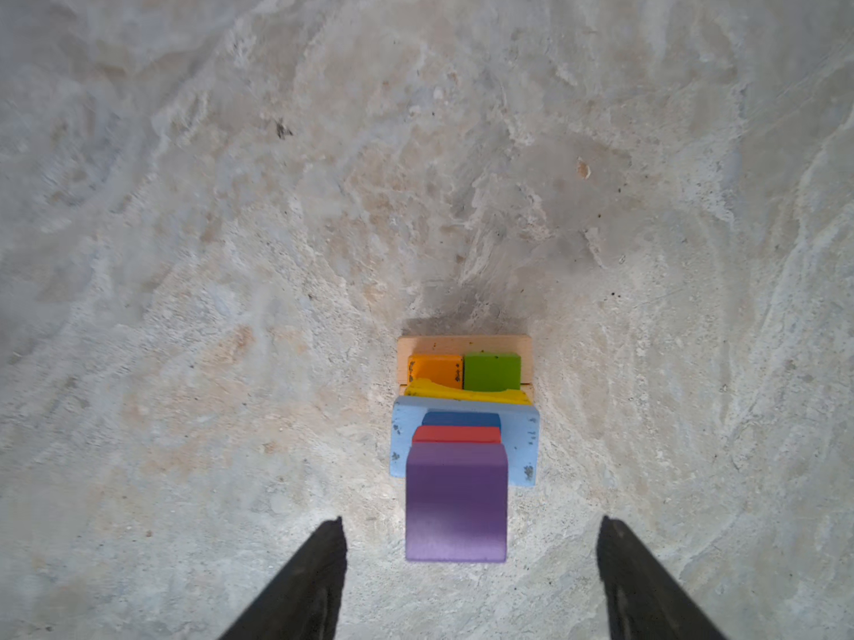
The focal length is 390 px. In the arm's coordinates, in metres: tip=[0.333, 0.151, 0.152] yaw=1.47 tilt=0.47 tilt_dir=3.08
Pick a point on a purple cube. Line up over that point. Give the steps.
Purple cube: at (457, 499)
Spot straight below the gripper: (467, 510)
Error right in the picture ≈ -0.003 m
Error up in the picture ≈ 0.003 m
Picture right, in the arm's axes = (cos(yaw), sin(yaw)) = (cos(1.47), sin(1.47)) = (0.101, 0.995)
Picture up, in the arm's axes = (-sin(yaw), cos(yaw)) = (-0.995, 0.101)
Move = error right × picture right + error up × picture up = -0.003 × (0.101, 0.995) + 0.003 × (-0.995, 0.101) = (-0.003, -0.003) m
Target = tip + move = (0.333, 0.151) + (-0.003, -0.003) = (0.330, 0.148) m
Distance to move = √((-0.003)² + (-0.003)²) = 0.004 m
Lined up before moving (within 0.02 m)? 0.004 < 0.02, so yes
